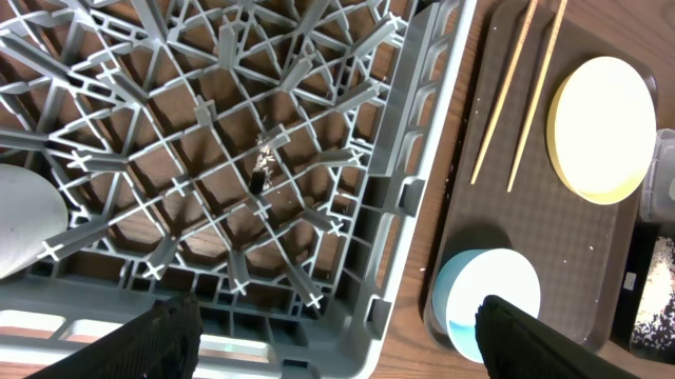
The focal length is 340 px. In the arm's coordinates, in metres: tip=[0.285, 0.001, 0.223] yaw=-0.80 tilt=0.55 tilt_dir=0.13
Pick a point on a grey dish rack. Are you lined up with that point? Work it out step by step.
Grey dish rack: at (312, 337)
Where the gripper would land: (252, 220)
Error right in the picture ≈ 0.047 m
Error up in the picture ≈ -0.098 m
Picture right, in the arm's axes = (cos(yaw), sin(yaw)) = (cos(-0.80), sin(-0.80)) = (0.697, -0.717)
Picture up, in the arm's axes = (-sin(yaw), cos(yaw)) = (0.717, 0.697)
Move = error right * picture right + error up * picture up = 0.047 * (0.697, -0.717) + (-0.098) * (0.717, 0.697) = (-0.038, -0.102) m
Target = tip + move = (0.285, 0.001) + (-0.038, -0.102) = (0.247, -0.101) m
Distance to move = sqrt((-0.038)^2 + (-0.102)^2) = 0.109 m
Lined up (within 0.02 m)? 0.109 >= 0.02, so no
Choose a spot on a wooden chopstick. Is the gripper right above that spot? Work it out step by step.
Wooden chopstick: at (525, 125)
Where the gripper would land: (252, 220)
Error right in the picture ≈ 0.314 m
Error up in the picture ≈ 0.105 m
Picture right, in the arm's axes = (cos(yaw), sin(yaw)) = (cos(-0.80), sin(-0.80)) = (0.697, -0.717)
Picture up, in the arm's axes = (-sin(yaw), cos(yaw)) = (0.717, 0.697)
Move = error right * picture right + error up * picture up = 0.314 * (0.697, -0.717) + 0.105 * (0.717, 0.697) = (0.294, -0.152) m
Target = tip + move = (0.285, 0.001) + (0.294, -0.152) = (0.579, -0.151) m
Distance to move = sqrt(0.294^2 + (-0.152)^2) = 0.331 m
Lined up (within 0.02 m)? 0.331 >= 0.02, so no
